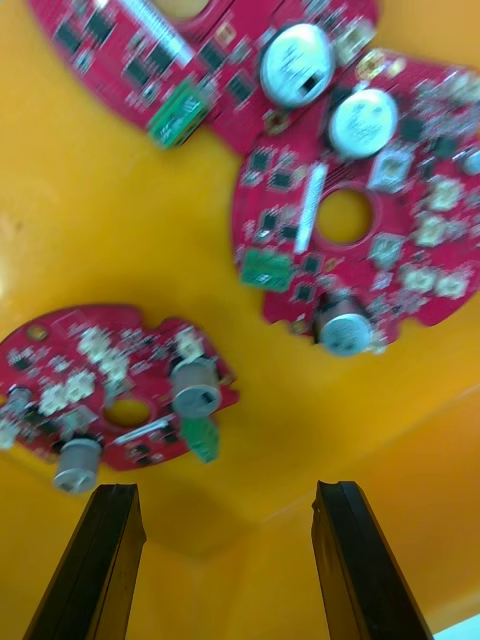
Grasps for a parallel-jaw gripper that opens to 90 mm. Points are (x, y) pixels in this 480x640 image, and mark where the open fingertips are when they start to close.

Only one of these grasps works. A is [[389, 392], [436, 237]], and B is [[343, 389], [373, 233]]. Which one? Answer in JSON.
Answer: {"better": "B", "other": "misses"}

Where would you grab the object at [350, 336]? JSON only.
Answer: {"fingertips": [[279, 336], [396, 299]]}

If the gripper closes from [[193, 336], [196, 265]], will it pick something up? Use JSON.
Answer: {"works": false, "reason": "misses"}

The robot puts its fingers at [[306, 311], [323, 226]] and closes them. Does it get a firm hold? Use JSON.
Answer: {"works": false, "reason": "slips"}

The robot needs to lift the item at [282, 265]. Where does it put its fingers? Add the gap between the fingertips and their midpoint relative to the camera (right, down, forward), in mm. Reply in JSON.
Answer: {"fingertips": [[259, 306], [270, 220]], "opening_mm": 31, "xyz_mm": [11, -15, 133]}

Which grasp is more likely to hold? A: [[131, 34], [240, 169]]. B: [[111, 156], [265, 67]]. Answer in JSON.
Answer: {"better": "A", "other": "blocked"}

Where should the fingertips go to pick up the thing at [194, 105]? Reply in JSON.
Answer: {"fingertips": [[137, 64], [225, 155]]}

